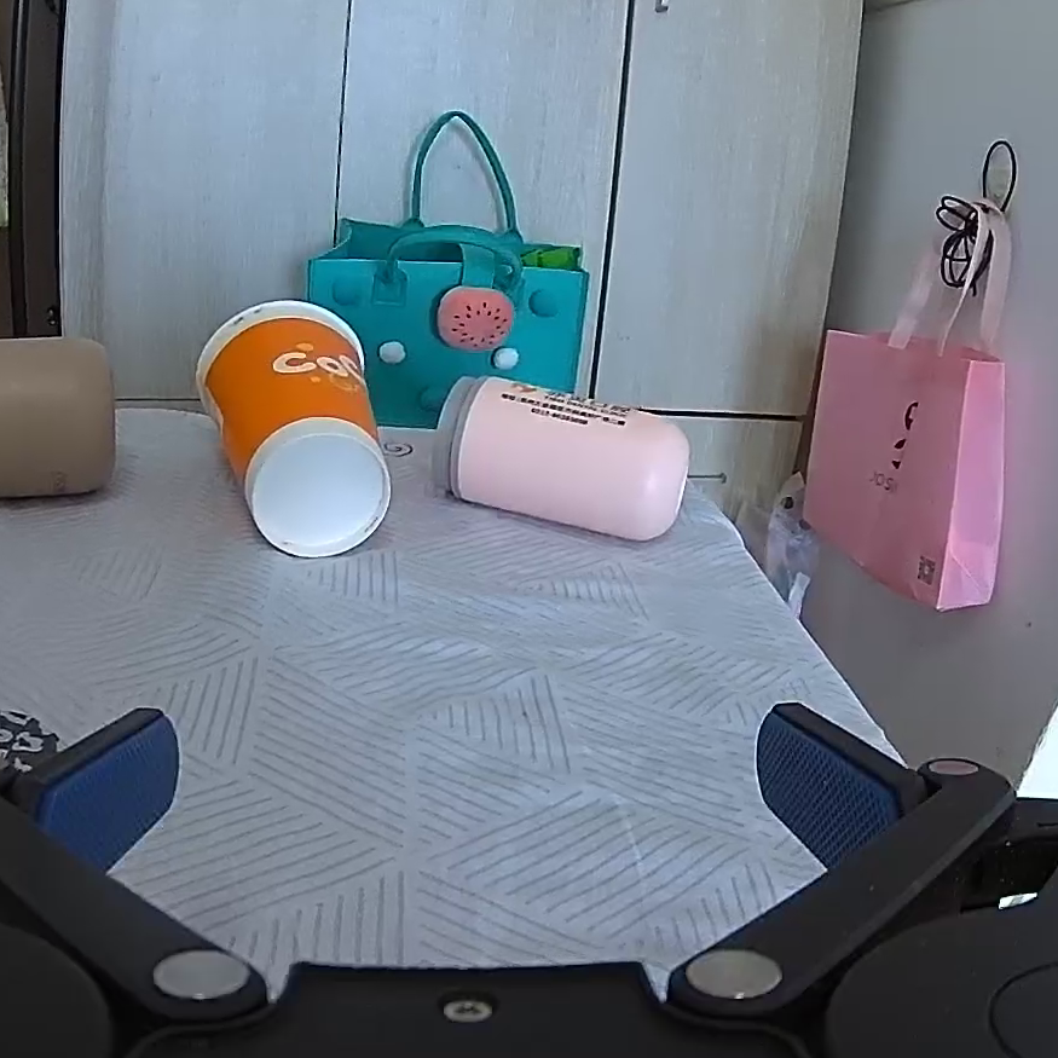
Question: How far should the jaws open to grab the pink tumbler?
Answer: Approximately 5.8 cm.

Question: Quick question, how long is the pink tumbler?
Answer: 11.6 cm, roughly.

